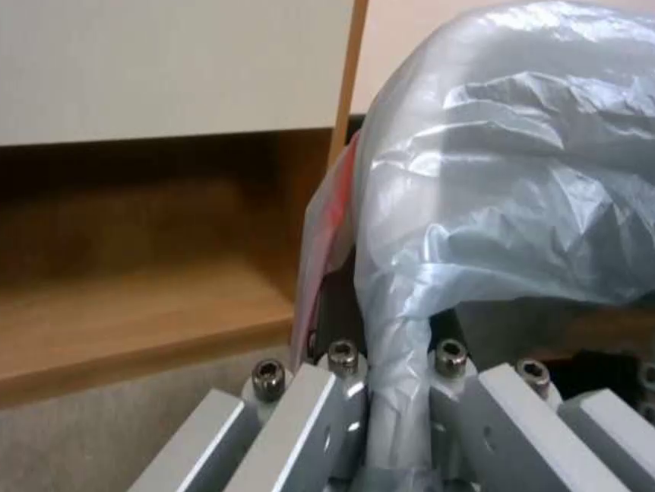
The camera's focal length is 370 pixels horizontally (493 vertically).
* **the garbage bag located at <509, 157> depth (from camera):** 5.3 inches.
* **more distant: point <77, 383> or point <218, 20>:** Point <77, 383>.
* **point <379, 166> or point <135, 98> in front:** Point <379, 166>.
* **point <491, 106> distance from lens:** 5.2 inches.
* **Distance (point <135, 98>, the garbage bag located at <509, 157>):** 7.8 inches.
* **depth reading for point <156, 108>:** 8.8 inches.
* **point <117, 118> distance from viewpoint:** 8.7 inches.
